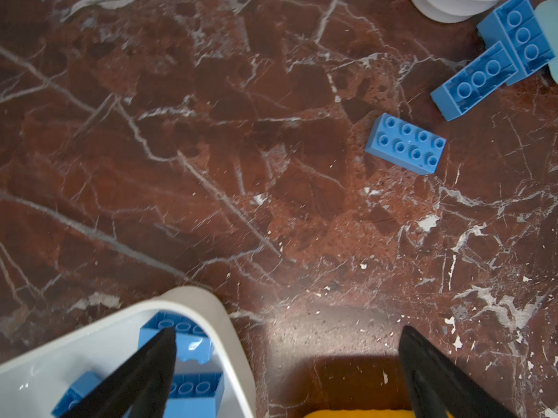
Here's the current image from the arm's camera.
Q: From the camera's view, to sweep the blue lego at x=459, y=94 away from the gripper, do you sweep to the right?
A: yes
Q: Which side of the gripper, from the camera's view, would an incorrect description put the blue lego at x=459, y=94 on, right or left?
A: left
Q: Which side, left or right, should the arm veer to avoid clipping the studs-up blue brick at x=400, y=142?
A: left
